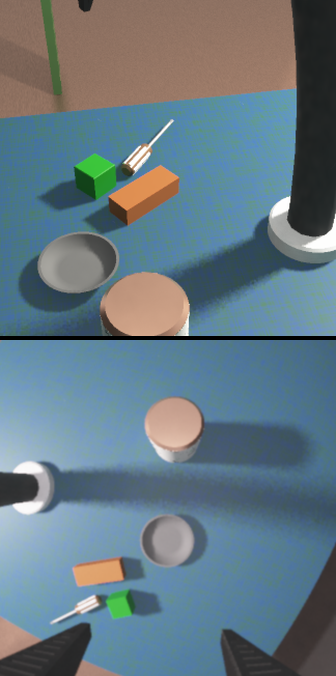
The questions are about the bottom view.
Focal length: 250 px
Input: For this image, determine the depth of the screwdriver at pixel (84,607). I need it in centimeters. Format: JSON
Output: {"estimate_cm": 40}
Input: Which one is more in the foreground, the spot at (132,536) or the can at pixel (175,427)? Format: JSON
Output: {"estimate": "can at pixel (175,427)"}
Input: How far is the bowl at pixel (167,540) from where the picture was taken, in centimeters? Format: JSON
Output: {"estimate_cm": 40}
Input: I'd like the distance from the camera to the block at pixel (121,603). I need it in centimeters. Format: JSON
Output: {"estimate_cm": 38}
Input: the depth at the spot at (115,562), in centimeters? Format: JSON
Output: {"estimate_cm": 38}
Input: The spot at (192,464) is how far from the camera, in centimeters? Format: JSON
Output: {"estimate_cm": 39}
